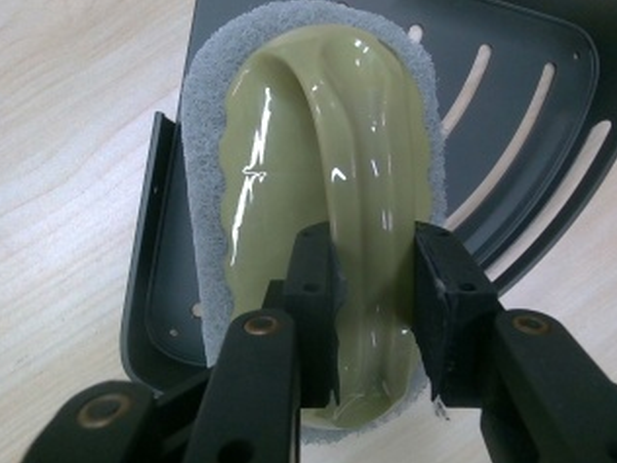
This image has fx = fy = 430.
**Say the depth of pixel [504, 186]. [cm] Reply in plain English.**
The z-distance from the camera to pixel [504, 186] is 23.6cm.

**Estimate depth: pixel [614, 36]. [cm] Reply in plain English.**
Seen from the camera, pixel [614, 36] lies at a depth of 21.8cm.

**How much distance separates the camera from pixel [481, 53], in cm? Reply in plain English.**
Along the camera's viewing axis, pixel [481, 53] is 22.6cm out.

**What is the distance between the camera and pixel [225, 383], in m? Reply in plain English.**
Pixel [225, 383] sits 0.059m from the camera.

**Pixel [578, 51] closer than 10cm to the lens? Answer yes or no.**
no

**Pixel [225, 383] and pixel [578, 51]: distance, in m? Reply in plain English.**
The distance separating pixel [225, 383] and pixel [578, 51] is roughly 0.267m.

